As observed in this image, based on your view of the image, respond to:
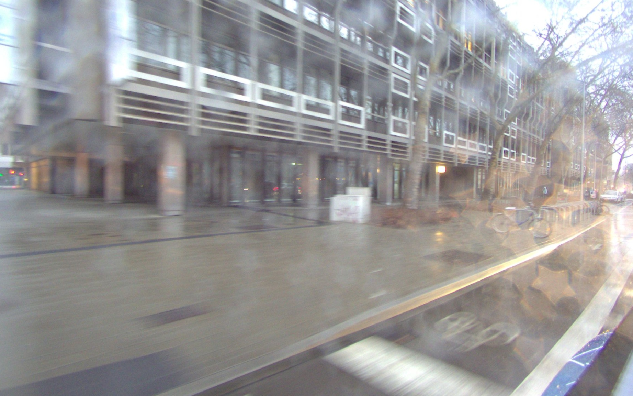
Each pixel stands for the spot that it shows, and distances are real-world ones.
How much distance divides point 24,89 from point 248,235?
7.73 m

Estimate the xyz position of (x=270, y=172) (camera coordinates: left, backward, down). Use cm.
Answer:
(438, -3235, -236)

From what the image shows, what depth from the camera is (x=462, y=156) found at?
2852 centimetres

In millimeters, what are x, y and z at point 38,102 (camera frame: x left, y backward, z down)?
(9848, -11735, -3247)

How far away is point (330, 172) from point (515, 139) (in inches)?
1131

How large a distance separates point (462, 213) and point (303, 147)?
29.3ft

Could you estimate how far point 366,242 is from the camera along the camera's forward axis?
8.38m

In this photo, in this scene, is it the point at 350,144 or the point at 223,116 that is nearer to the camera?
the point at 223,116

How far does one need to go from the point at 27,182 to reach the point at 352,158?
40664 millimetres

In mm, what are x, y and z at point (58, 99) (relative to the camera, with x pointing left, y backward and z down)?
(9359, -12041, -3418)

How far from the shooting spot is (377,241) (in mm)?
8620

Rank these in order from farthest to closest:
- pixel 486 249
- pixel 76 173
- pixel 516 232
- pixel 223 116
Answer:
pixel 76 173 → pixel 223 116 → pixel 516 232 → pixel 486 249

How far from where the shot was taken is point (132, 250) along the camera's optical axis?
265 inches

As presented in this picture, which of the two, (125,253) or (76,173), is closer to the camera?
(125,253)

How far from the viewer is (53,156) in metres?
28.1

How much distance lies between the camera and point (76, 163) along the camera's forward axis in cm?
2279

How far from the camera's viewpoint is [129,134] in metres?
13.9

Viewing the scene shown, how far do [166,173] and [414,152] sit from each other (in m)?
10.1

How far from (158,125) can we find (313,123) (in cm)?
680

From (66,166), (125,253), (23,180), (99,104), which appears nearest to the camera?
(125,253)

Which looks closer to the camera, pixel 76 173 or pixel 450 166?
pixel 76 173

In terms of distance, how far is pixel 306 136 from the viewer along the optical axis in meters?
16.9

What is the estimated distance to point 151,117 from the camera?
1058cm
